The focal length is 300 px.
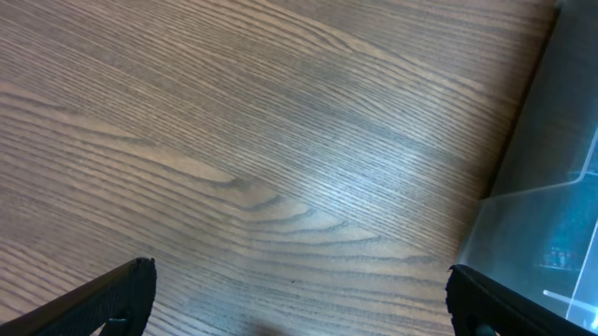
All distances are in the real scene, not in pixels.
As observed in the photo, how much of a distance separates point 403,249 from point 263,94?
183mm

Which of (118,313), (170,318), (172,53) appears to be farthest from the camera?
(172,53)

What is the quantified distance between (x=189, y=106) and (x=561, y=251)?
11.05 inches

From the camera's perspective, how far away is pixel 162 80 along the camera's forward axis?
0.268 meters

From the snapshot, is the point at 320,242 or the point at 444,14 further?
the point at 444,14

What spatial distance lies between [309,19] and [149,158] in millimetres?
190

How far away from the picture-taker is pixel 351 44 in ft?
0.913

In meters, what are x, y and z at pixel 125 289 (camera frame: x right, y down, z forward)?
(-0.047, 0.033, 0.081)

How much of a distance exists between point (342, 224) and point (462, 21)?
222 millimetres

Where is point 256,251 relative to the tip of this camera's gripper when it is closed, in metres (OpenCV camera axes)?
(-0.036, 0.036, 0.161)

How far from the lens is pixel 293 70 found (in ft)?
0.898

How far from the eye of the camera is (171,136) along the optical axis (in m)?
0.263

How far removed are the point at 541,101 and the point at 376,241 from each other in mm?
180

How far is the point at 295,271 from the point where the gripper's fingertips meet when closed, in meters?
0.169

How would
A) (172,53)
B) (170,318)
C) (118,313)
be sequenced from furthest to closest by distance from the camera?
(172,53) > (170,318) > (118,313)

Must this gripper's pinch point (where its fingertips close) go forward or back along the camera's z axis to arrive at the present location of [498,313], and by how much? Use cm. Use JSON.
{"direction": "back", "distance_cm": 2.4}

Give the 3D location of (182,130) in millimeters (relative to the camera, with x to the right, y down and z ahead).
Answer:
(-103, -34, 264)

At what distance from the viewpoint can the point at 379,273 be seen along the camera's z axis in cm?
25.8

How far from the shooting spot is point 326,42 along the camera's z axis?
0.911ft

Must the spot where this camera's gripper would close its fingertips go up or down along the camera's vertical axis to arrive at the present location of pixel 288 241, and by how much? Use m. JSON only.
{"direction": "down", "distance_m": 0.028}

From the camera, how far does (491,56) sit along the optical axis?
0.927 ft

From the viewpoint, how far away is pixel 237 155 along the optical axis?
0.264m

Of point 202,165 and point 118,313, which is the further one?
point 202,165

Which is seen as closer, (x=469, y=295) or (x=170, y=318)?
(x=469, y=295)

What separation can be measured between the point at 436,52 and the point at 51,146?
0.353m

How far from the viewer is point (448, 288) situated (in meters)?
0.094

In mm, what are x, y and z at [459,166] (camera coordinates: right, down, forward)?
(142, -2, 270)
